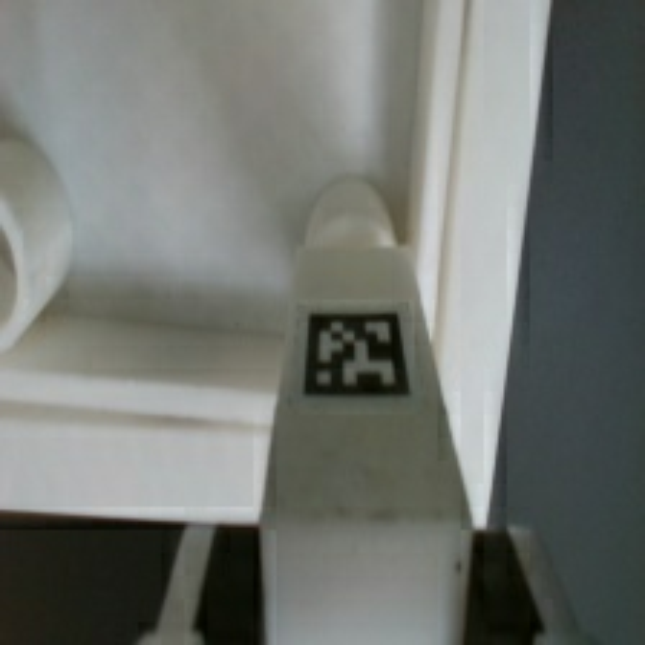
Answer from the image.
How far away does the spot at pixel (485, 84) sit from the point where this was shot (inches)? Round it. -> About 5 inches
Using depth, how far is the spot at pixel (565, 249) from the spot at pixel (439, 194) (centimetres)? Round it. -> About 6 centimetres
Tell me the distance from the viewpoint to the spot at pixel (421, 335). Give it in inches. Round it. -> About 4 inches
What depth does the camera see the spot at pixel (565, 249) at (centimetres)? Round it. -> About 16 centimetres
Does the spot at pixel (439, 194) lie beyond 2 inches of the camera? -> Yes
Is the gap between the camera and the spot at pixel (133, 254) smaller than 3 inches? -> No
